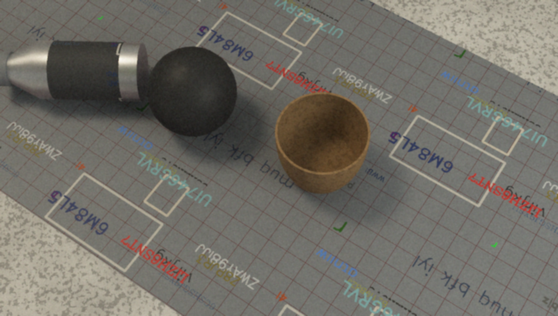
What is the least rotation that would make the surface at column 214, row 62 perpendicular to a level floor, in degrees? 53
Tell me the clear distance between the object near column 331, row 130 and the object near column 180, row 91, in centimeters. 4.4
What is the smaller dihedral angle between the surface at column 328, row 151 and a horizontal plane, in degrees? 0
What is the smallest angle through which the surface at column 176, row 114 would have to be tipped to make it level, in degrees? 63
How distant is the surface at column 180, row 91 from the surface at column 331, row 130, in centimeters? 13.4
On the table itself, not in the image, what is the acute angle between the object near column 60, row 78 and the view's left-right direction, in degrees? 2
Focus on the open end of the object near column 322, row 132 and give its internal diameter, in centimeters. 7.1
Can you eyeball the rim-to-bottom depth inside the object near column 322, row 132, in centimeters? 4.8
